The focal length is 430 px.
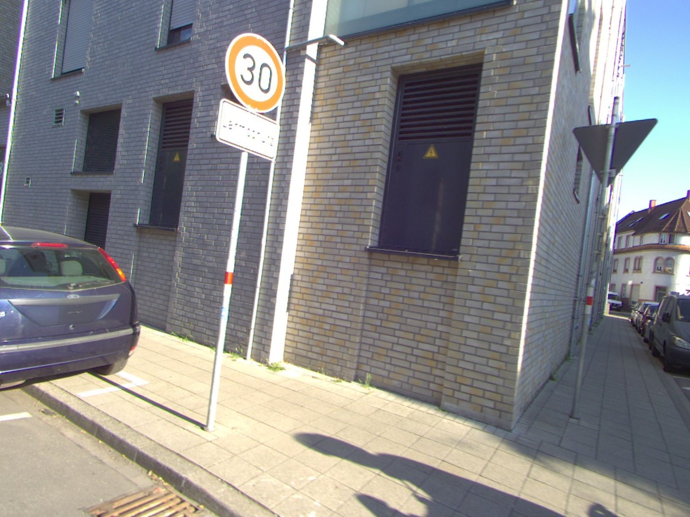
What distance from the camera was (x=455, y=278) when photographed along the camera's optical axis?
490 centimetres

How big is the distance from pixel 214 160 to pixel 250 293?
2129 mm

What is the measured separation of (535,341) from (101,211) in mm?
8647

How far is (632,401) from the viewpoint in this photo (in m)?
6.45

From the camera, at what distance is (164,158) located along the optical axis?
7.57 m

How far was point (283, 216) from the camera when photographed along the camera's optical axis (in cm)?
574

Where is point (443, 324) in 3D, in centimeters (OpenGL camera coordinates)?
(112, -73, -490)

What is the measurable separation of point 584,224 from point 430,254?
638cm

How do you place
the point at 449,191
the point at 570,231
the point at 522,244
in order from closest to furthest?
the point at 522,244, the point at 449,191, the point at 570,231

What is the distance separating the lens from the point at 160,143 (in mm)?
7636

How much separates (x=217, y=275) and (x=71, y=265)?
2394 mm

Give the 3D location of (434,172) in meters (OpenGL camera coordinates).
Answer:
(1.09, 1.00, -5.26)

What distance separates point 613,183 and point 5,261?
6280 millimetres

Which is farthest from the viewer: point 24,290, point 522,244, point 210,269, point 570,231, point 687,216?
point 687,216

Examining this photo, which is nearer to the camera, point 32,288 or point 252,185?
point 32,288

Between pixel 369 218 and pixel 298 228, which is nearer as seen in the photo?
pixel 369 218

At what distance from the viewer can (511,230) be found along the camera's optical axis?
4563 millimetres

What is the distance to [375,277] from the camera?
213 inches

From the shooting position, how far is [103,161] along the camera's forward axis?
8567 millimetres

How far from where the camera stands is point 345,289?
5.51 metres

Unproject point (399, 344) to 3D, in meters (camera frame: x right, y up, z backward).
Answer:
(0.65, -1.01, -5.15)

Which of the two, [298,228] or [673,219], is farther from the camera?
[673,219]

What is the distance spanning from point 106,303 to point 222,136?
1922 mm
